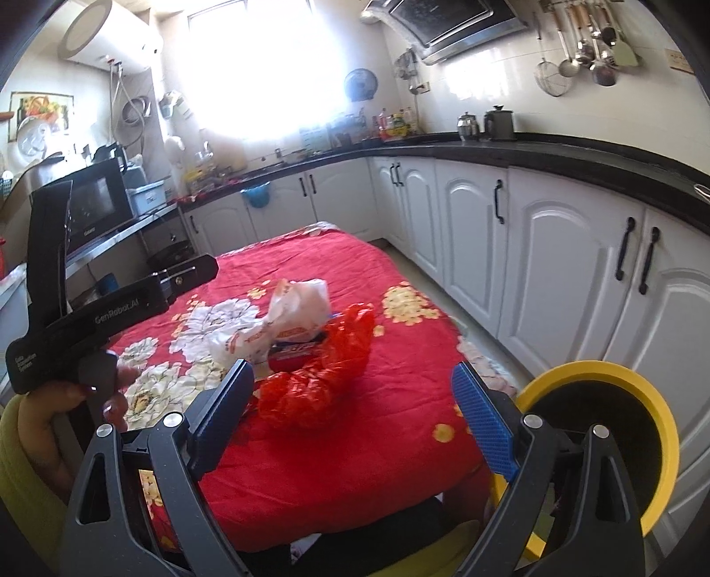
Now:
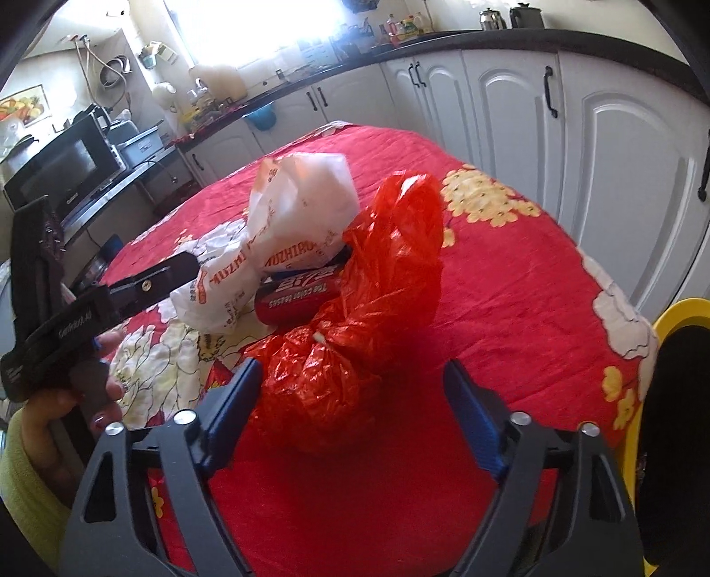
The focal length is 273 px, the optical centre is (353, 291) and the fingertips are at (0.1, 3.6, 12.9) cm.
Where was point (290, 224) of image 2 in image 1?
[294, 317]
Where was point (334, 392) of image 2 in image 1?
[322, 398]
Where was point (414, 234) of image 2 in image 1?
[360, 335]
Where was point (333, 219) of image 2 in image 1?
[316, 316]
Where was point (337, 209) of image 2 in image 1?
[319, 310]
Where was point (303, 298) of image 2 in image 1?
[296, 357]
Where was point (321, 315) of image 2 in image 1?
[311, 365]
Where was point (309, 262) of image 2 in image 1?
[301, 338]
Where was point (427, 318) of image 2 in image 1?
[361, 373]
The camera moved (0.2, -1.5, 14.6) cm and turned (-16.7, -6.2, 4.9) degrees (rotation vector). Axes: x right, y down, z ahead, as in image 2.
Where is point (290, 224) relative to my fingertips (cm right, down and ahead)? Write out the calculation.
In image 1: (294, 317)
Lens distortion: small
With the camera's turn undone = (294, 317) rotated by (16.7, 6.2, -4.9) degrees = (323, 241)
Parallax in x = 323 - 290 = 33 px
Pixels from centre = 323 - 353 = -30 px
Depth = (focal length × move right - pixels from centre × move ahead) / parallax = (273 × 0.2 - (-30) × 14.6) / 33 = (54.6 - (-438)) / 33 = 492.6 / 33 = 14.9 cm
Right of the camera ≈ -3.5 cm
Down from the camera ≈ -3.8 cm
From the fingertips = (right, down, depth) - fingertips = (-3.5, -3.8, 14.9) - (0.1, 3.6, 12.9) = (-3.6, -7.4, 2.0) cm
If I closed now, would that point be between the fingertips? no
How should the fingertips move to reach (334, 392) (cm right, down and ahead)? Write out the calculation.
In image 1: (322, 398)
Lens distortion: too large to triangulate
Depth by eye ≈ 9.7 cm
Right of the camera ≈ -0.7 cm
Down from the camera ≈ 3.8 cm
From the fingertips = (right, down, depth) - fingertips = (-0.7, 3.8, 9.7) - (0.1, 3.6, 12.9) = (-0.8, 0.2, -3.2) cm
If I closed now, would that point be between the fingertips? maybe
